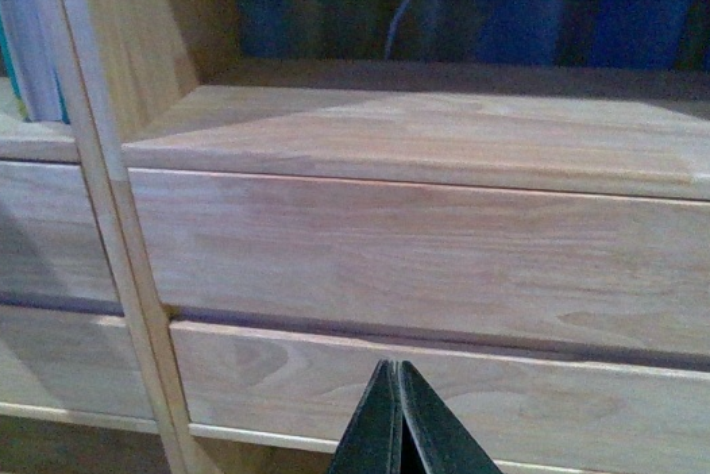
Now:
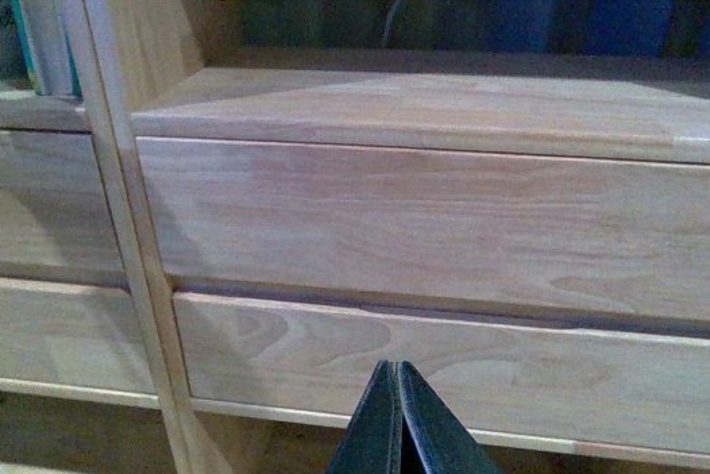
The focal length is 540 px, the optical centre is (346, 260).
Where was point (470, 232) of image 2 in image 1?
[476, 268]
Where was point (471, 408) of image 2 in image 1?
[476, 437]
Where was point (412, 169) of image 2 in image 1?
[416, 204]
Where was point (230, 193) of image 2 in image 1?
[226, 226]
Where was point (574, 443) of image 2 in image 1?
[581, 473]
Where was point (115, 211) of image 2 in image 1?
[108, 242]
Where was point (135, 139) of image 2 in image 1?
[127, 171]
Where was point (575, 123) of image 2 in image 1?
[588, 156]
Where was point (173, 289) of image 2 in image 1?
[169, 319]
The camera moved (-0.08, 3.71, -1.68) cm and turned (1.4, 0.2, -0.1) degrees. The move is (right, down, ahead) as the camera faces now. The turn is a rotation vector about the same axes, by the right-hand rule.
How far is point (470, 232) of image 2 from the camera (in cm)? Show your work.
Same point in image 1: (476, 268)
Lens distortion: small
Corrected for the turn = (476, 268) rotated by (-1.4, -0.2, 0.1) degrees = (474, 281)
Shift in y = 281 - 232 = 49 px
Pixels from centre = 281 - 260 = 21 px
Depth = (focal length * move down - pixels from centre * move ahead) / shift = (540 * 3.71 - 21 * (-1.68)) / 49 = (2003.4 - (-35.28)) / 49 = 2038.68 / 49 = 41.6 cm
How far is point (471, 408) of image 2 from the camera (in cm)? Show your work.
Same point in image 1: (476, 437)
Lens distortion: small
Corrected for the turn = (476, 437) rotated by (-1.4, -0.2, 0.1) degrees = (475, 452)
Shift in y = 452 - 408 = 44 px
Pixels from centre = 452 - 260 = 192 px
Depth = (focal length * move down - pixels from centre * move ahead) / shift = (540 * 3.71 - 192 * (-1.68)) / 44 = (2003.4 - (-322.56)) / 44 = 2325.96 / 44 = 52.9 cm
